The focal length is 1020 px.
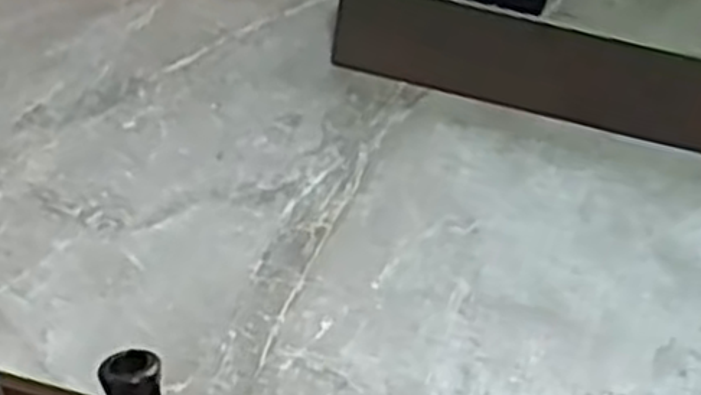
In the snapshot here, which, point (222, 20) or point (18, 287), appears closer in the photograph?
point (18, 287)

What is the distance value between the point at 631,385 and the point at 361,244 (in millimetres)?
113

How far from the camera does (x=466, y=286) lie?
0.377m

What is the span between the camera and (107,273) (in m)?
0.387

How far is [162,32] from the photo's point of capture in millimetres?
452

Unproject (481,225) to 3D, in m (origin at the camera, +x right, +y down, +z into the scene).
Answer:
(0.050, 0.011, 0.391)

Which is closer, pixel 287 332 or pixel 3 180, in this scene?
pixel 287 332

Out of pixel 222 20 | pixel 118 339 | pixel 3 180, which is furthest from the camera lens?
pixel 222 20

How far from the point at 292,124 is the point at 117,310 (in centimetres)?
10.4

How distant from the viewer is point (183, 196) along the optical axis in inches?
15.88

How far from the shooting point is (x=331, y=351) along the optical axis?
14.32 inches

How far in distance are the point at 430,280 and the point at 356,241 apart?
0.107 ft

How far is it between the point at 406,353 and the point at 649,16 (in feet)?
0.655

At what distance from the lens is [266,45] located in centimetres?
44.5

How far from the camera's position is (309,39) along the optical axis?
447 millimetres

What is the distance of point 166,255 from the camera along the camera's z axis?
39.0 centimetres

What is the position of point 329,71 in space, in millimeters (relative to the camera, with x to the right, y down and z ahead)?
(-8, -53, 436)

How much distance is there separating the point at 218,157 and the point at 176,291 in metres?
0.061

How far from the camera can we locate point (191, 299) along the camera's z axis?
1.242 ft

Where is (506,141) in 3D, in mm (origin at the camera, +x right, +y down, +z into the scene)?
(64, -23, 413)

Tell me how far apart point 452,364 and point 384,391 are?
26mm

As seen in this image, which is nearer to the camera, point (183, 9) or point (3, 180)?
point (3, 180)

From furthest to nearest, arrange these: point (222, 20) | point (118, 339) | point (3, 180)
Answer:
point (222, 20) > point (3, 180) > point (118, 339)
